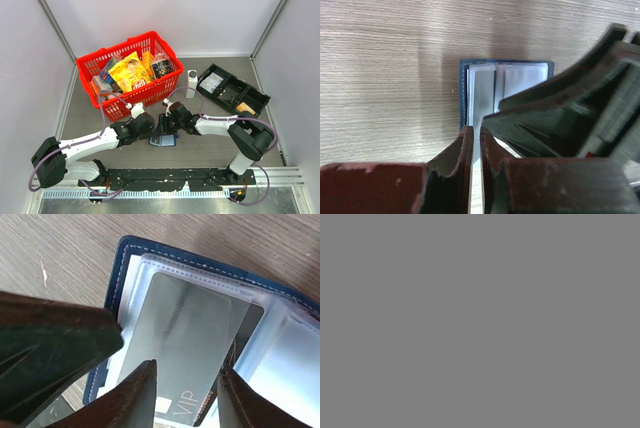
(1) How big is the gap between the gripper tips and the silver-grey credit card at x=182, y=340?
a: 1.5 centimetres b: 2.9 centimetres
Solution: a
